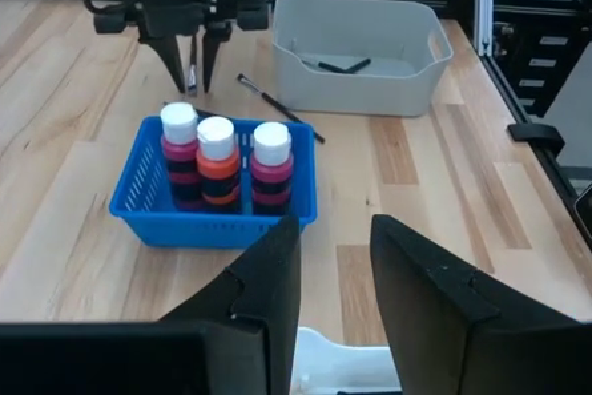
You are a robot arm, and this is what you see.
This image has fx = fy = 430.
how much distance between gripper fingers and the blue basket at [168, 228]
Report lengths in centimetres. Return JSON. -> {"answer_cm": 24.9}
